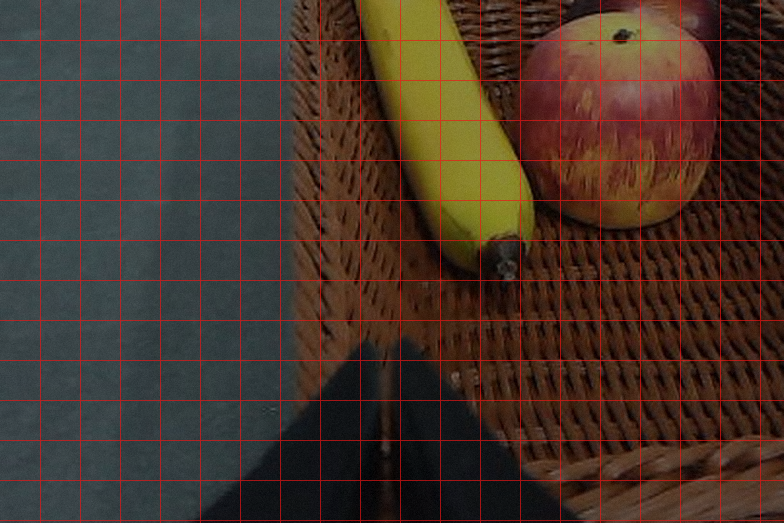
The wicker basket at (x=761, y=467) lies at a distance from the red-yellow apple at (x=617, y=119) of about 13.2cm.
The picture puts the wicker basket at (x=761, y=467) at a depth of 18.0cm.
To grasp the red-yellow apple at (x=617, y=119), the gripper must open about 6.9cm.
